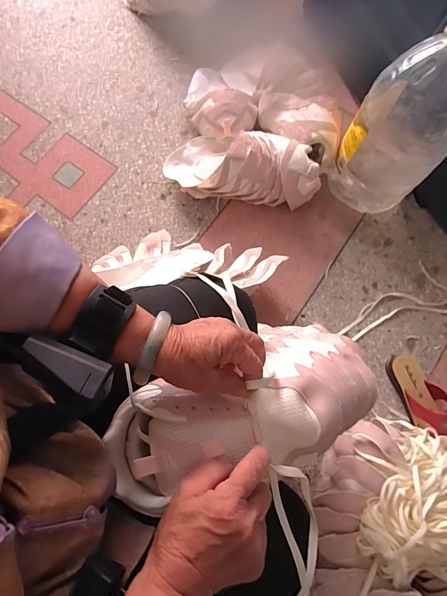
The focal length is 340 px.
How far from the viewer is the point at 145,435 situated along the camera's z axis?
0.335m

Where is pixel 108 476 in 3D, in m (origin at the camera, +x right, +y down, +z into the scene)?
(-0.100, 0.153, 0.286)

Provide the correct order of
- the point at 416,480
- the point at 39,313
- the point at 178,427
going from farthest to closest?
the point at 416,480, the point at 178,427, the point at 39,313

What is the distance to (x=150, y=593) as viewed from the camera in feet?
0.788

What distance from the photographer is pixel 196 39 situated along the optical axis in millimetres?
1011

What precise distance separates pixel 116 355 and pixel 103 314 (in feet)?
0.121

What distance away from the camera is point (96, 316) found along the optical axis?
262mm

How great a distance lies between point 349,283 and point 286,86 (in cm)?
50.7

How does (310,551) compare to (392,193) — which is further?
(392,193)

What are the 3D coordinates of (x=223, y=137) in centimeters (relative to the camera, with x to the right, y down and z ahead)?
(-0.4, -39.8, 86.5)

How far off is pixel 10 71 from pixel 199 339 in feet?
3.659

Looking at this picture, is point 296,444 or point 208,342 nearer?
point 208,342

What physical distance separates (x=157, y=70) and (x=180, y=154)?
327 mm

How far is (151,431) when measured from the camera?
1.070 ft

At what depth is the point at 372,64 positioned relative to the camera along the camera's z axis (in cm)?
92.0

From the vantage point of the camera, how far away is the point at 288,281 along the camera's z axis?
86.4 centimetres

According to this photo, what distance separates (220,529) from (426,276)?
2.833 feet

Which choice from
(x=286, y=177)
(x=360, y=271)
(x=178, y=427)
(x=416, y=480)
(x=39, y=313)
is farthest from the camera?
(x=360, y=271)

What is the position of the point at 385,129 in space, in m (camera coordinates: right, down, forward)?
(0.389, -0.410, 0.878)

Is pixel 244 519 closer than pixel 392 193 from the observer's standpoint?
Yes

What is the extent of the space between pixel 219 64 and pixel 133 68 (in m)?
0.254

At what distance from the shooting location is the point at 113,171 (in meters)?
0.901

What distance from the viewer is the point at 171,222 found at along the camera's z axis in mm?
873
